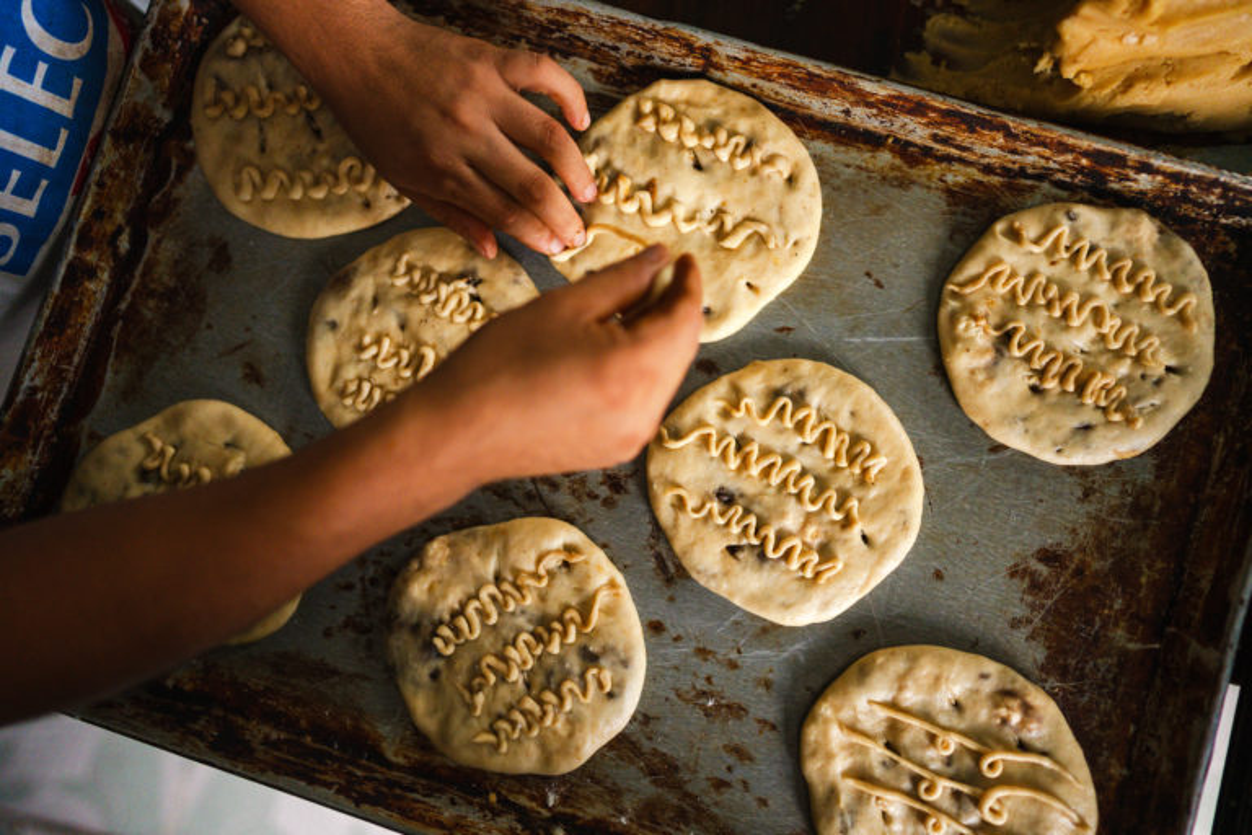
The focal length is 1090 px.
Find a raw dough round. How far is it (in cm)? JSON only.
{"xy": [788, 490], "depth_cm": 48.2}
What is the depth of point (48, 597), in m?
0.340
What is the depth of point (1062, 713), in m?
0.474
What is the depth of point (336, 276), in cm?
50.3
